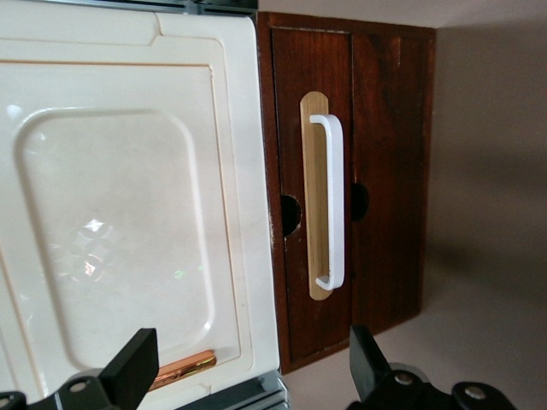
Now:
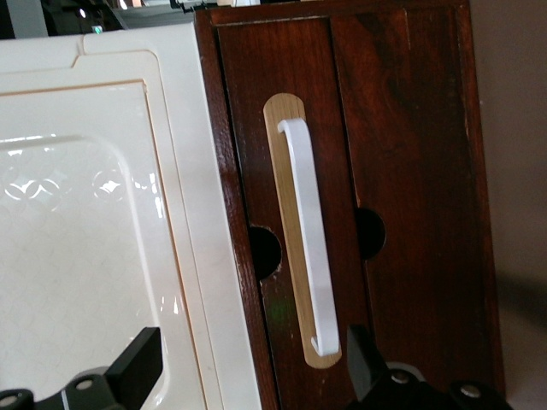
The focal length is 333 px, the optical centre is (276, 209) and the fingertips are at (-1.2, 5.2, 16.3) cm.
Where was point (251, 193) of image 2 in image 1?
[285, 169]
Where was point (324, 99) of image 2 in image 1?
[341, 99]
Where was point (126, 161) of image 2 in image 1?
[190, 135]
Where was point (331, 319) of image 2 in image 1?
[341, 263]
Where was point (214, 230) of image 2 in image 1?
[255, 197]
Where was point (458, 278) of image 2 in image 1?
[406, 235]
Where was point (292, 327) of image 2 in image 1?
[303, 271]
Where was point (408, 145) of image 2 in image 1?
[389, 139]
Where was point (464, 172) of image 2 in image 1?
[419, 161]
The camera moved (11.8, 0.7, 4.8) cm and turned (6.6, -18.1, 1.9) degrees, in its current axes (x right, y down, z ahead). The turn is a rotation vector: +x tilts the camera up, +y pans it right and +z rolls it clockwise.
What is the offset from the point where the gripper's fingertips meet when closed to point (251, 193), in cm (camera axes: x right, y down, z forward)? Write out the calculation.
In image 1: (285, 169)
Lens distortion: small
Corrected for the turn = (285, 169) rotated by (-6.6, 18.1, -1.9) degrees = (394, 205)
Parallax in x = 394 - 251 = 143 px
Pixels from centre = 394 - 276 = 118 px
Depth = (focal length × move right - pixels from centre × move ahead) / parallax = (333 × 11.8 - 118 × 4.8) / 143 = (3929.4 - 566.4) / 143 = 3363 / 143 = 23.5 cm
Right of the camera = (x - centre x) × depth / focal length = (251 - 276) × 23.5 / 333 = -1.8 cm
Down from the camera = (y - centre y) × depth / focal length = (193 - 209) × 23.5 / 333 = -1.1 cm
Offset = (right, down, depth) - fingertips = (-1.8, -1.1, 23.5) - (-1.2, 5.2, 16.3) = (-0.6, -6.3, 7.2) cm
Between the fingers? no
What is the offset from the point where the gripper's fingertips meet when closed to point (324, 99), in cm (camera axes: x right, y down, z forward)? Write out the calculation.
In image 1: (341, 99)
Lens distortion: small
Corrected for the turn = (341, 99) rotated by (-6.6, 18.1, -1.9) degrees = (454, 126)
Parallax in x = 454 - 324 = 130 px
Pixels from centre = 454 - 276 = 178 px
Depth = (focal length × move right - pixels from centre × move ahead) / parallax = (333 × 11.8 - 178 × 4.8) / 130 = (3929.4 - 854.4) / 130 = 3075 / 130 = 23.7 cm
Right of the camera = (x - centre x) × depth / focal length = (324 - 276) × 23.7 / 333 = 3.4 cm
Down from the camera = (y - centre y) × depth / focal length = (99 - 209) × 23.7 / 333 = -7.8 cm
Offset = (right, down, depth) - fingertips = (3.4, -7.8, 23.7) - (-1.2, 5.2, 16.3) = (4.6, -13.0, 7.4) cm
Between the fingers? no
